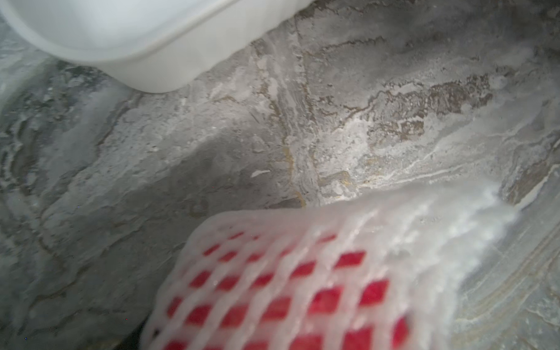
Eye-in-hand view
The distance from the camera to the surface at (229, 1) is 0.10 m.
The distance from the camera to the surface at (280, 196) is 0.16 m.
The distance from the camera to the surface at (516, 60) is 0.18 m.
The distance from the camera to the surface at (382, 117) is 0.17 m.
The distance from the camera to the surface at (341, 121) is 0.16 m.
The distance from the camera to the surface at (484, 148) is 0.17 m.
